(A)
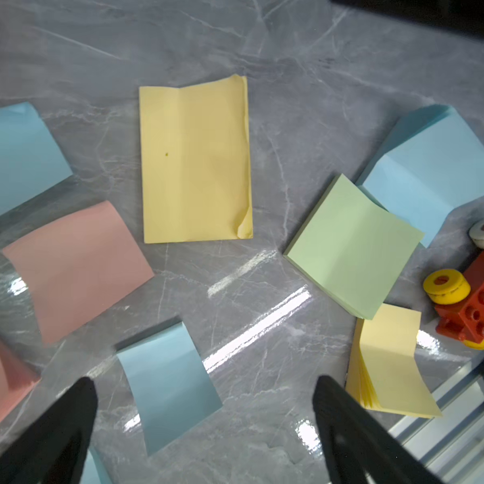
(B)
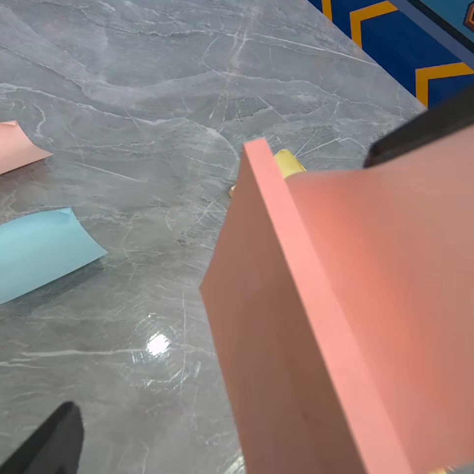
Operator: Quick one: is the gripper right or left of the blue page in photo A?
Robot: right
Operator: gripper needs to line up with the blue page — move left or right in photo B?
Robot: left
